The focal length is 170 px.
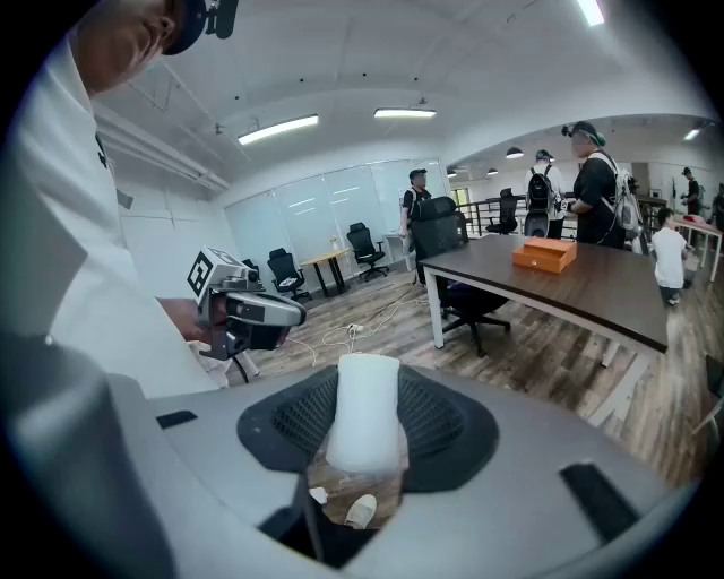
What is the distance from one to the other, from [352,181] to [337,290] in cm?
242.5

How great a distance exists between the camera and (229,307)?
0.20 metres

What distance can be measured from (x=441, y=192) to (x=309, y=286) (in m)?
4.20

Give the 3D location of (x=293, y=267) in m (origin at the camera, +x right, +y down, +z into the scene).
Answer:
(-1.466, -0.374, 3.377)

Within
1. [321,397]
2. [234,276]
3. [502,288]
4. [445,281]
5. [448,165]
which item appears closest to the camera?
[321,397]

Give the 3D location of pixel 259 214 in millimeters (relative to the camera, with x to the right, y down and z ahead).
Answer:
(-2175, -1480, 3079)

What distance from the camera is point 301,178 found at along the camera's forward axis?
3.13 m

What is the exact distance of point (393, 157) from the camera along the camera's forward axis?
3548mm

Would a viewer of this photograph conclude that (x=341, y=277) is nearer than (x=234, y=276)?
No

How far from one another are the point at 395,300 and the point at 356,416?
231.2 cm

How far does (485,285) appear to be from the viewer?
66.4cm

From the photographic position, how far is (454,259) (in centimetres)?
95.9

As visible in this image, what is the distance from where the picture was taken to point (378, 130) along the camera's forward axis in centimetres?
307.2

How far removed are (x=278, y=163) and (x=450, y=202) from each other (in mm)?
3502

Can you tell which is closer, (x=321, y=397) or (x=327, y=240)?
(x=321, y=397)

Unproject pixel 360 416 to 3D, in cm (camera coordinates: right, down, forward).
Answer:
(-0.3, 8.5, 9.5)

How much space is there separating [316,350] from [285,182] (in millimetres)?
3321

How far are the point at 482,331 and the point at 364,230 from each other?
114.52 inches

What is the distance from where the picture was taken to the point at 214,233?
2557 millimetres

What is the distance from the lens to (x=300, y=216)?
131.38 inches

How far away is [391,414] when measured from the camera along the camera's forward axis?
97mm

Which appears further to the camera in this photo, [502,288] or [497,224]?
[497,224]

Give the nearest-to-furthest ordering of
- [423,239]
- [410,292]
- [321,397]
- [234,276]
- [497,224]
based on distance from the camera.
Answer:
[321,397] < [234,276] < [423,239] < [410,292] < [497,224]
